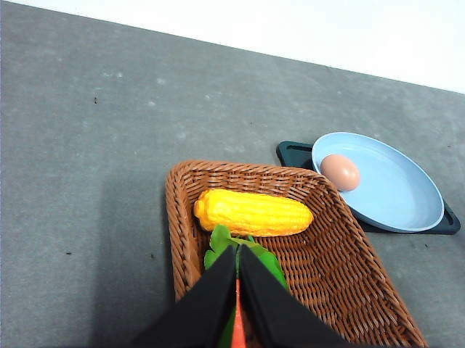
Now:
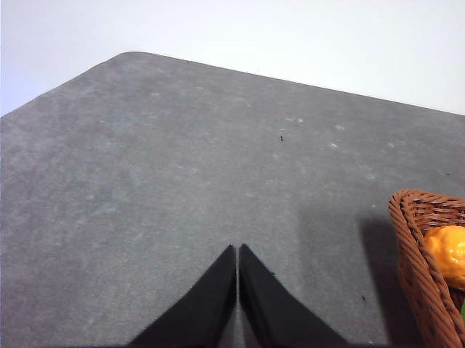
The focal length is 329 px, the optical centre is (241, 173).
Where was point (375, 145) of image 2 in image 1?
[193, 99]
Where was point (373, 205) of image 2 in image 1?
hidden
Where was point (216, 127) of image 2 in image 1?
[15, 94]
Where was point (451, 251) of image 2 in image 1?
[210, 211]
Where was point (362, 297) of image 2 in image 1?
[151, 255]
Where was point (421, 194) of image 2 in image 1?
[197, 163]
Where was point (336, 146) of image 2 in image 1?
[154, 104]
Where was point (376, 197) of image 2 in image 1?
[183, 156]
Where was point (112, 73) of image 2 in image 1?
out of view
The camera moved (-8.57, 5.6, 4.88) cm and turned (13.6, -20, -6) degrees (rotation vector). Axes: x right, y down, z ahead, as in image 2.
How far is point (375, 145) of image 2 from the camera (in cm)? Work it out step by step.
Match in image 1: (193, 99)
Lens distortion: small
With the camera's turn undone = (193, 99) rotated by (-13.6, 20, 6) degrees = (313, 180)
Parallax in x = 313 - 375 = -62 px
Pixels from centre = 313 - 241 = 72 px
Depth = (focal length * move right - pixels from centre * move ahead) / parallax = (329 * (-8.57) - 72 * 4.88) / (-62) = (-2819.53 - 351.36) / (-62) = -3170.89 / (-62) = 51.1 cm
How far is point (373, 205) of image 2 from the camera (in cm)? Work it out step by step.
Match in image 1: hidden, so can't triangulate
Depth: about 38.0 cm
